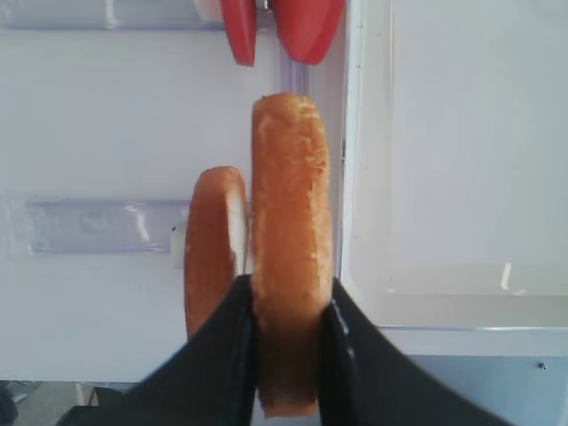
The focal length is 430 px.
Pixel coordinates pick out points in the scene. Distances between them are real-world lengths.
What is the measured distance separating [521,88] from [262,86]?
144 mm

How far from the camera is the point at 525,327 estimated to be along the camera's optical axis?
0.856ft

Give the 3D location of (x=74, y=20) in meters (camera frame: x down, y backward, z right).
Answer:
(-0.092, -0.235, -0.113)

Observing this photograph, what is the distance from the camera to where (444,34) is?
236 mm

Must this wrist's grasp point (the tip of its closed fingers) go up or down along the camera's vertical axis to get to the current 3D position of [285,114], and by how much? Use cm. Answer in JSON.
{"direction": "up", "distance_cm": 4.7}

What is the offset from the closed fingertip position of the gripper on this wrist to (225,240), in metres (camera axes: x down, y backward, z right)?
(-0.009, -0.051, -0.024)

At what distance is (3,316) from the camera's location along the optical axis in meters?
0.283

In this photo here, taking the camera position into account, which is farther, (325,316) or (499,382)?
(499,382)

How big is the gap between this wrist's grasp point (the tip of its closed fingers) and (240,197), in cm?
9.1

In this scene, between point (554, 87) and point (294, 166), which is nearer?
point (294, 166)

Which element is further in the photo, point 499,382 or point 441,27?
point 499,382

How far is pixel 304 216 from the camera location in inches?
3.60

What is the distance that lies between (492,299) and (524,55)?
14.7 centimetres

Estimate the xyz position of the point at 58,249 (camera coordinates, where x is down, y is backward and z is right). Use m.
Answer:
(0.035, -0.269, -0.139)

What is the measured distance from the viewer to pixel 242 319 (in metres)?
0.091

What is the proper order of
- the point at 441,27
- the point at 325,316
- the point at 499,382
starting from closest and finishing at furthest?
the point at 325,316, the point at 441,27, the point at 499,382

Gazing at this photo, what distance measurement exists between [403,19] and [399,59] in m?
0.020

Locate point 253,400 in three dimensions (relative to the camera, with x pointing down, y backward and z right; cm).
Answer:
(4.8, -10.1, -0.7)

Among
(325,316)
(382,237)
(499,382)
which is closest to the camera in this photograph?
(325,316)

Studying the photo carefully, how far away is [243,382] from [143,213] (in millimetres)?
196

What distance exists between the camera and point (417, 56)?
0.785ft

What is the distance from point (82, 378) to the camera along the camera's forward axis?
0.296 metres

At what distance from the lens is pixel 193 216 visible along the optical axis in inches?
6.85

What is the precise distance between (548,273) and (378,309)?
4.26 inches

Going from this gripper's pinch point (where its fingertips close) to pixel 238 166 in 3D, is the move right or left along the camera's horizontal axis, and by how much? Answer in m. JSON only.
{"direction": "left", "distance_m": 0.029}

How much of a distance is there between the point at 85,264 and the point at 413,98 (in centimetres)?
22.0

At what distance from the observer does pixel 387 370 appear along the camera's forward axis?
7.3 cm
